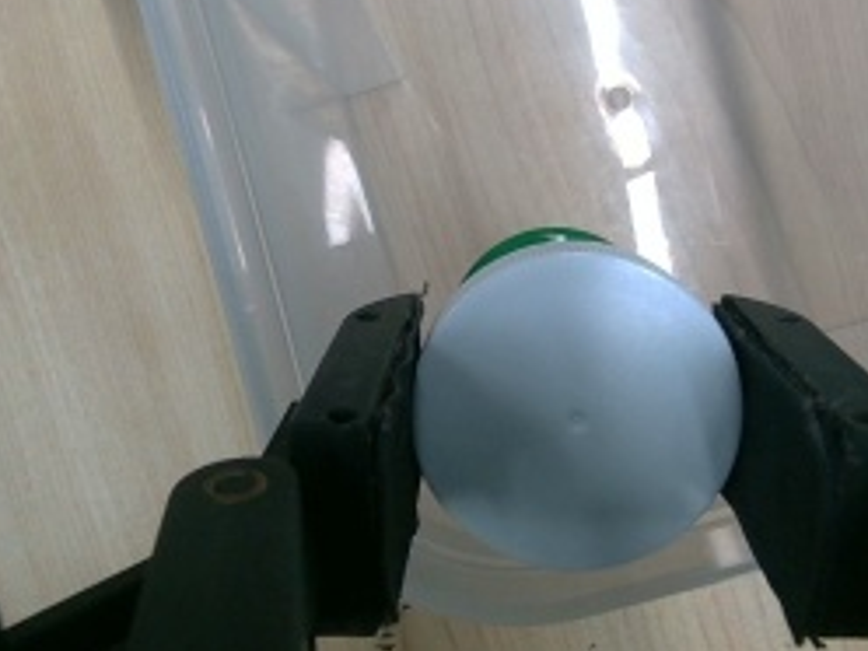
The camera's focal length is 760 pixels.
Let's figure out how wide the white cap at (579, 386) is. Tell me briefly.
Just about 3.7 centimeters.
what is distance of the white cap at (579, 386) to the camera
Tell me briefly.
I'd estimate 8.4 centimeters.
